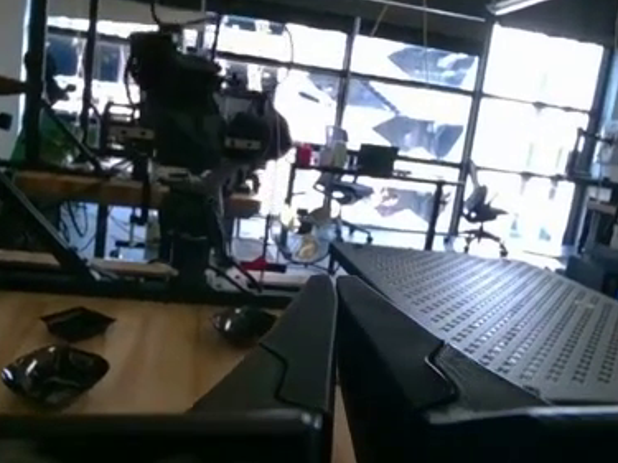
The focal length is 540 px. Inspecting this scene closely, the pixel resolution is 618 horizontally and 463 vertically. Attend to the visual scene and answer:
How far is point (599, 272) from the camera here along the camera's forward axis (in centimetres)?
373.6

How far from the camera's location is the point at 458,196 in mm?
4942

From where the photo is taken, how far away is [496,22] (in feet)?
15.742

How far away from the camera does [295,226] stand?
14.804 ft

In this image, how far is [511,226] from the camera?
502.6 cm

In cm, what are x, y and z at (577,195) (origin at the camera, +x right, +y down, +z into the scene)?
(237.6, -32.4, 478.4)

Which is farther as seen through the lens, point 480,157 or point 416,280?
point 480,157

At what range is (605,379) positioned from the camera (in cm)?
29.1

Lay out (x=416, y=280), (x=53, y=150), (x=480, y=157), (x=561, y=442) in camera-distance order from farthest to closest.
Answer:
(x=480, y=157) → (x=53, y=150) → (x=416, y=280) → (x=561, y=442)

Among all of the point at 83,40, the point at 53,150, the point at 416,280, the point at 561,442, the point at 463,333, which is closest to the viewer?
the point at 561,442

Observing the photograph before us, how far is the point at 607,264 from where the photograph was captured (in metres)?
3.810

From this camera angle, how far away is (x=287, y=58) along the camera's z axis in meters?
4.593

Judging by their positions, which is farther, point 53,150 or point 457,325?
point 53,150

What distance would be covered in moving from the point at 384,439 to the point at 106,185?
1.725 metres

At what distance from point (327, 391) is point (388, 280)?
38.1 centimetres

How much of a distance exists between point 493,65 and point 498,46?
165 mm

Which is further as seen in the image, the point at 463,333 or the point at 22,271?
the point at 22,271

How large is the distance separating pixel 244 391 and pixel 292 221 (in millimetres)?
4439

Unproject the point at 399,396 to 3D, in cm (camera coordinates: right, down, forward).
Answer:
(1.1, 2.0, 6.6)

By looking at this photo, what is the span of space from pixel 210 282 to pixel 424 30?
4.514 m

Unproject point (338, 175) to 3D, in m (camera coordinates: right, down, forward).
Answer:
(0.239, -0.461, 4.398)

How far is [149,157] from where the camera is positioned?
57.0 cm

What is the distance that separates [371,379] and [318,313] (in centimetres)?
1.3
